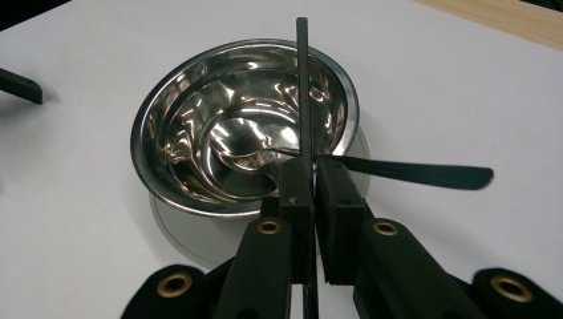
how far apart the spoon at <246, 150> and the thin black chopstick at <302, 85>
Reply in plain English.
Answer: Looks like 3.7 in.
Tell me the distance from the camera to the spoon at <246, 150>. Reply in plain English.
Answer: 8.3 in from the camera.
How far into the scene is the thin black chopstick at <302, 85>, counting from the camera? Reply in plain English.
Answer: About 5.1 in.
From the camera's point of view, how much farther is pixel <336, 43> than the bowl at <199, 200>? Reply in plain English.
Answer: Estimated 5.1 in.
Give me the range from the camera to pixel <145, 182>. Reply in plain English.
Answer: It's about 6.0 in away.
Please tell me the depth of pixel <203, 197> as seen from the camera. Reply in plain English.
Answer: Its depth is about 6.6 in.
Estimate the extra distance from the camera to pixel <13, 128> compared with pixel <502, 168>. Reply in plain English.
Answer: About 3.1 in.
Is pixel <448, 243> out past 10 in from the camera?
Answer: no
